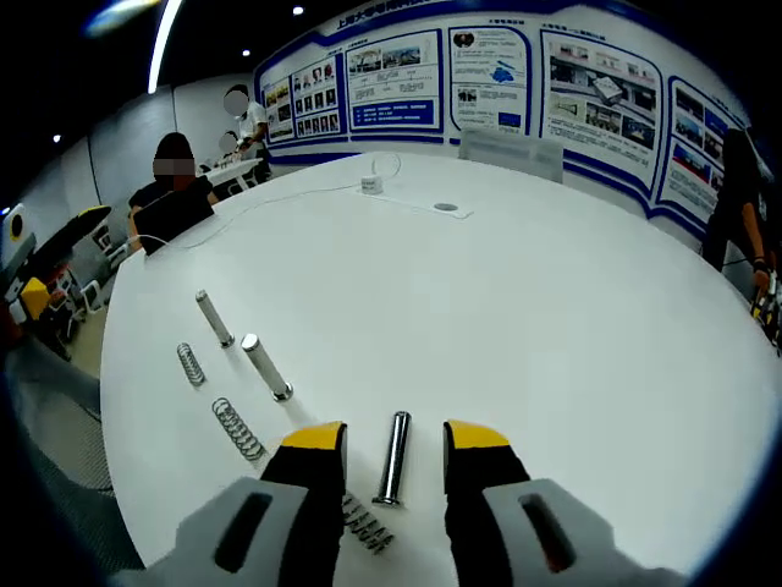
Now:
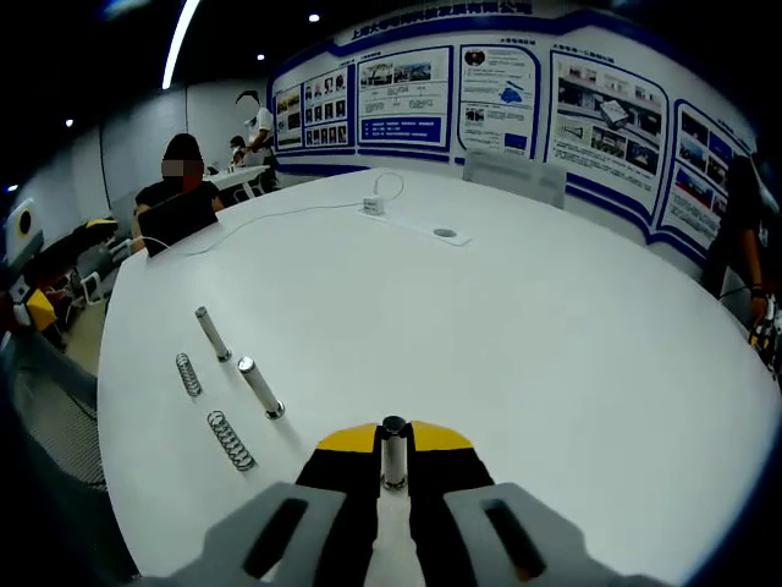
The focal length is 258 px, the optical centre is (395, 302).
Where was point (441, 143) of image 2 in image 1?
[435, 125]
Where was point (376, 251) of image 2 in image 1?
[379, 227]
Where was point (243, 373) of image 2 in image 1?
[247, 352]
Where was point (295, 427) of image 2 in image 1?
[306, 408]
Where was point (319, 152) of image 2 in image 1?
[312, 141]
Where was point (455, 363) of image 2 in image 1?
[469, 332]
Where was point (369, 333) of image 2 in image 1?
[378, 306]
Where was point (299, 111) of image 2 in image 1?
[289, 103]
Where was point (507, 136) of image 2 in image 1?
[501, 115]
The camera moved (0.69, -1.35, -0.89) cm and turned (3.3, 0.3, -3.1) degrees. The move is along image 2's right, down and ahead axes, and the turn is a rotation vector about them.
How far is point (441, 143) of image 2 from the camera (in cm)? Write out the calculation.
Same point in image 1: (435, 125)
Lens distortion: too large to triangulate
Depth ≈ 198.6 cm
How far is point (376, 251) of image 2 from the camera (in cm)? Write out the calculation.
Same point in image 1: (379, 227)
Lens distortion: small
Without the rotation = (379, 227) rotated by (-3.3, -0.3, 3.1) degrees = (382, 242)
Disparity in y = 242 − 251 = -9 px, too small to triangulate
Depth ≈ 38.4 cm
